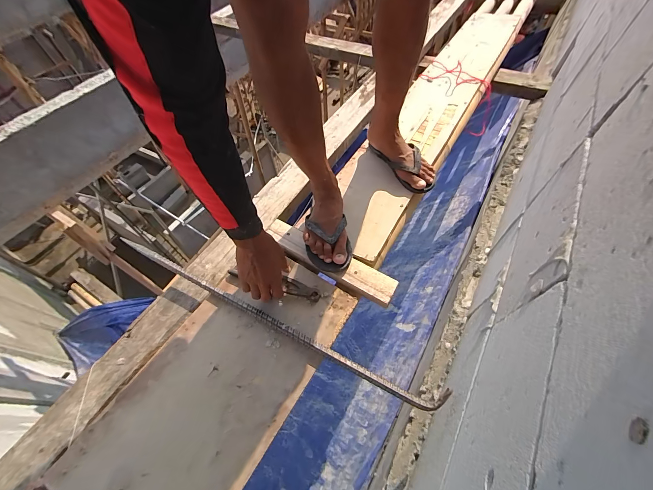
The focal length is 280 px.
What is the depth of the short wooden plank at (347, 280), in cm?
66.0
